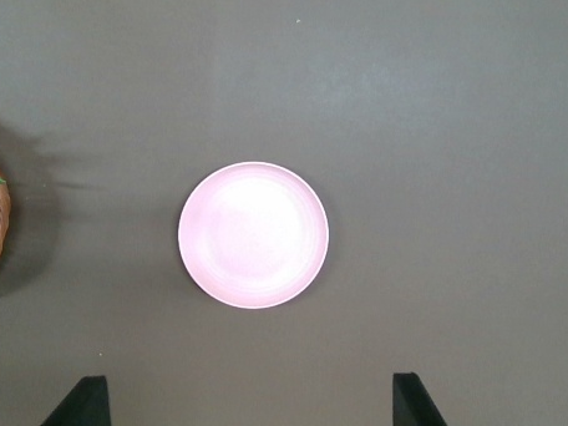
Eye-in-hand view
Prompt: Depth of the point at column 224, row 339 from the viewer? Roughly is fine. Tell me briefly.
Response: Close to 68 centimetres.

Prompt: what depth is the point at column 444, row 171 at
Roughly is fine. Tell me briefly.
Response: Maybe 66 centimetres.

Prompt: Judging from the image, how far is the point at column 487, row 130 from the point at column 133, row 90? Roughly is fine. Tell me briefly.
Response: approx 47 centimetres

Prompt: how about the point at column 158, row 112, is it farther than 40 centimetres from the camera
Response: Yes

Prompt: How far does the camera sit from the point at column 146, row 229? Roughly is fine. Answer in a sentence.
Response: I'd estimate 65 centimetres.

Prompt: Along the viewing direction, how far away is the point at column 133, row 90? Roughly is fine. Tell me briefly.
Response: Maybe 62 centimetres.

